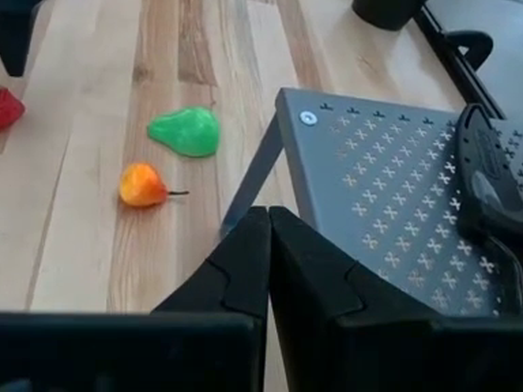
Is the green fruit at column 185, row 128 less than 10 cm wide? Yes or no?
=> Yes
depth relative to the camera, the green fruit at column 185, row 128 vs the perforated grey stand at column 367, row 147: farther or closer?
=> Farther
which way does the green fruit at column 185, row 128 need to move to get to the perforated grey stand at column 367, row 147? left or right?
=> Right
